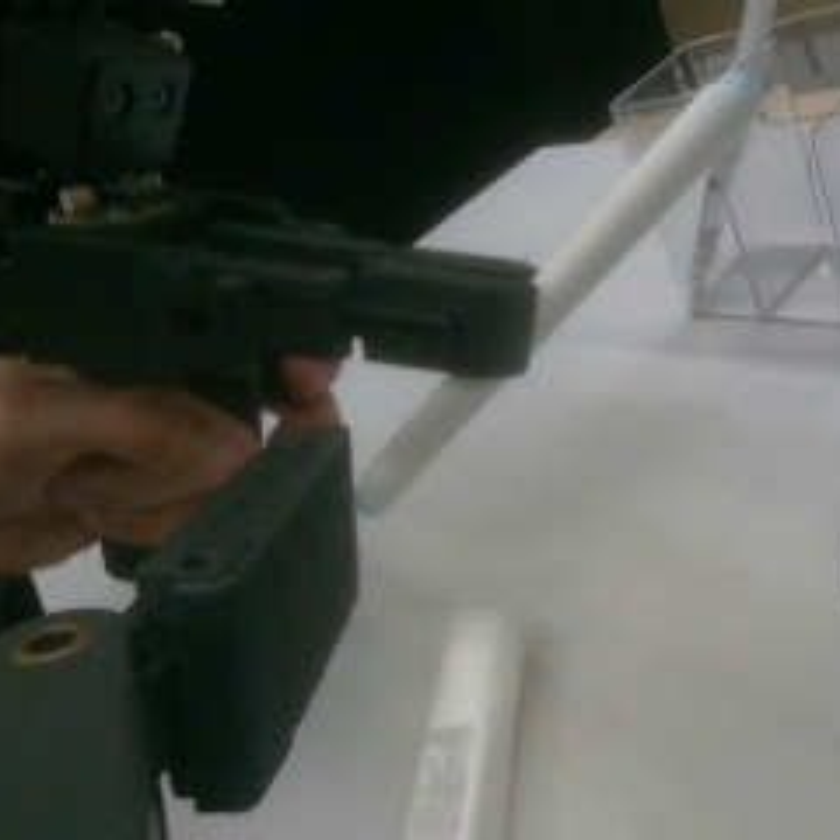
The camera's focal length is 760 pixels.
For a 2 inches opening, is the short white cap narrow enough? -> yes
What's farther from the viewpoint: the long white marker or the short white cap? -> the short white cap
